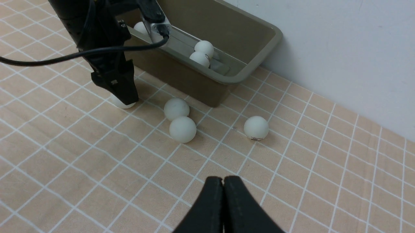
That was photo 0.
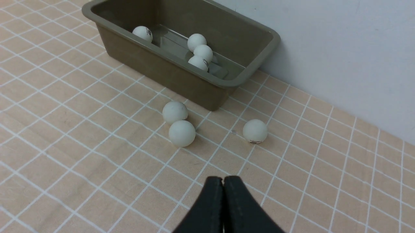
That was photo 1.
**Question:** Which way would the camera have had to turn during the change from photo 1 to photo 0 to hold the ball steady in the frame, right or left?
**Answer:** Right

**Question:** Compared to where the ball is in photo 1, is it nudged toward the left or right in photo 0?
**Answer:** Right

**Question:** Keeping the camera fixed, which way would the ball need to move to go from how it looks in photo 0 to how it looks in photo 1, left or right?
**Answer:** Left

